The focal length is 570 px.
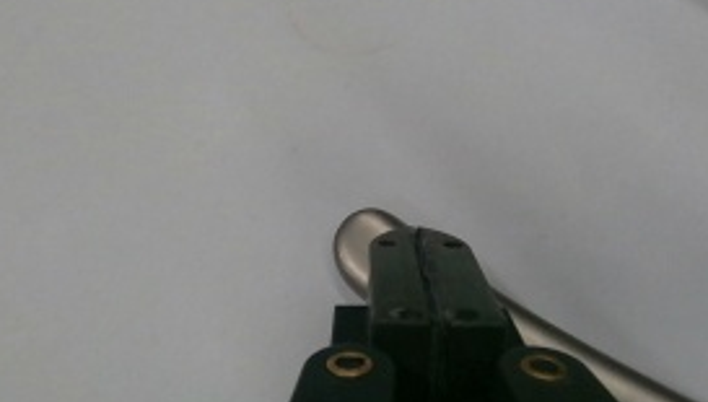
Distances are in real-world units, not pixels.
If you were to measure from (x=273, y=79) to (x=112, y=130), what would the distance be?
0.04m

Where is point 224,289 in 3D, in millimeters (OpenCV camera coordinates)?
(-28, 19, 121)

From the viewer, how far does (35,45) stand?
0.16 m

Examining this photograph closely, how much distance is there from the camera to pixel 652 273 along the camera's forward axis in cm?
11.4

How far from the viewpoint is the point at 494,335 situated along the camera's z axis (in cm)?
7.2

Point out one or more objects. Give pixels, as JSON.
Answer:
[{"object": "metal utensil handle", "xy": [639, 398]}]

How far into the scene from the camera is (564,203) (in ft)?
0.41

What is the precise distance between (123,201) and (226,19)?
61mm

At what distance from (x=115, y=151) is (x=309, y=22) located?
0.06 m

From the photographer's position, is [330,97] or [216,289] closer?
[216,289]

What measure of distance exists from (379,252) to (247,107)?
0.228 ft

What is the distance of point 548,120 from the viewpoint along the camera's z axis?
0.13 metres

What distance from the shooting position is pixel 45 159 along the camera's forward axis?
143 millimetres

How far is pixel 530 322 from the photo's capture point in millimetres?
109

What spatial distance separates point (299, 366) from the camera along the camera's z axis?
0.364ft

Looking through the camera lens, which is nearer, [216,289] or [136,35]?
[216,289]

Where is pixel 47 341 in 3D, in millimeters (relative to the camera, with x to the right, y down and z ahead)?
(-65, 30, 119)

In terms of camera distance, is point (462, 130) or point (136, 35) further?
point (136, 35)
